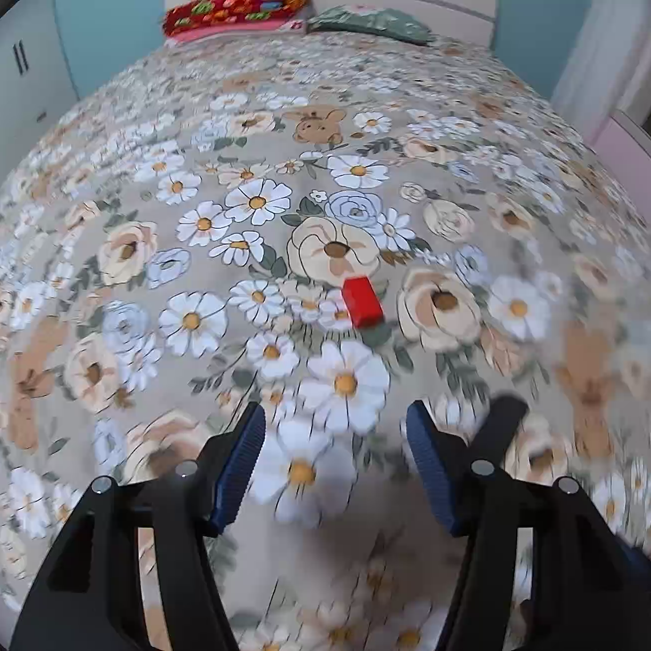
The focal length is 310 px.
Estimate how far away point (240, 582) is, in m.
0.161
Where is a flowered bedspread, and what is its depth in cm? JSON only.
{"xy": [152, 276], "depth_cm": 26.1}
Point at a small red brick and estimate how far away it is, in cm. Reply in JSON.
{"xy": [361, 301], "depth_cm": 24.8}
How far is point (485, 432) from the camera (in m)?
0.203
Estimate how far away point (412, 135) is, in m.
0.408
